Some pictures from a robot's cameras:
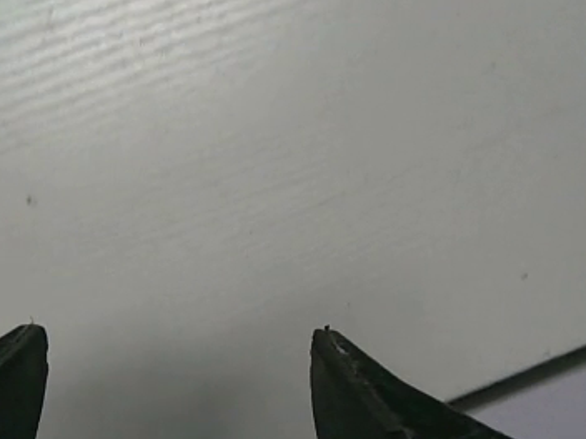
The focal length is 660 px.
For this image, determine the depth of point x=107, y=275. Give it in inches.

about 9.4 in

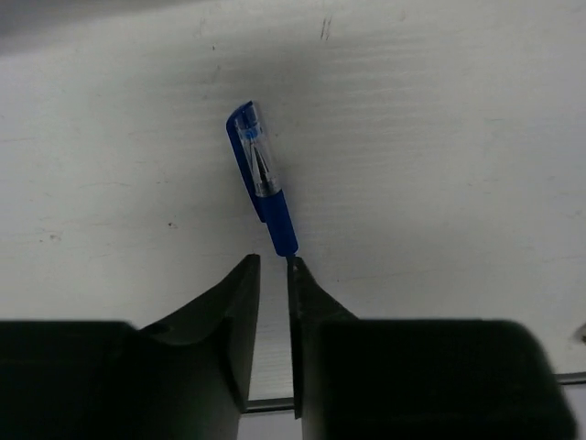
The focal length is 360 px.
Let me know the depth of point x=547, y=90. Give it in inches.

about 5.1 in

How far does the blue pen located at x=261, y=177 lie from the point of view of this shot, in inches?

about 5.6 in

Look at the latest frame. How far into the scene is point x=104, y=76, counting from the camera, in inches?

about 5.0 in

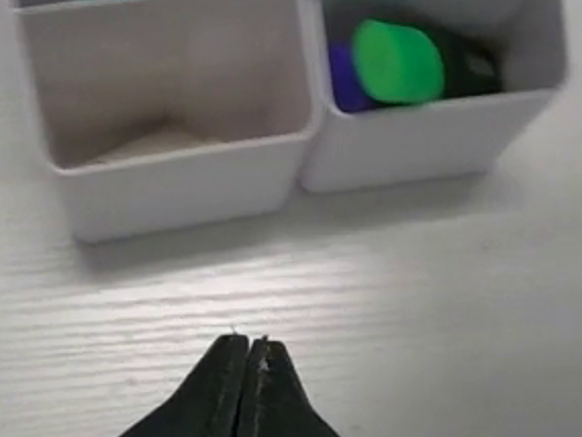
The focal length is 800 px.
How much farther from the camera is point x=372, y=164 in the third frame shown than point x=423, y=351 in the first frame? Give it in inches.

2.2 in

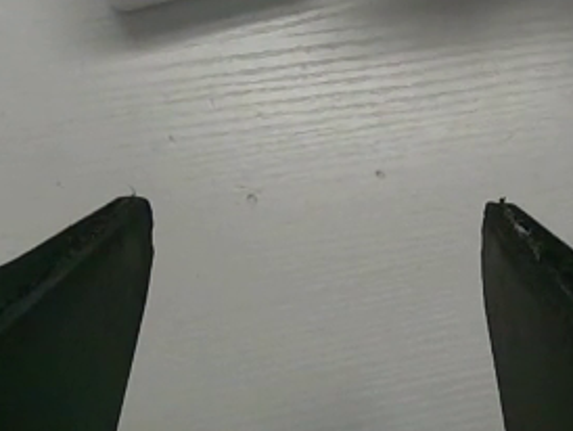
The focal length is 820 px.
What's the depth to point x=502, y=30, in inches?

about 13.3 in

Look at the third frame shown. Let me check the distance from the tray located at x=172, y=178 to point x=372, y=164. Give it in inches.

about 3.3 in

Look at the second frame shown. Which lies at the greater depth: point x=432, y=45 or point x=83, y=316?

point x=83, y=316

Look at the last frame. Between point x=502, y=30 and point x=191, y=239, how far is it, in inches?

about 6.2 in

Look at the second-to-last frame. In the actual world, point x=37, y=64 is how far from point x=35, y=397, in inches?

about 4.8 in

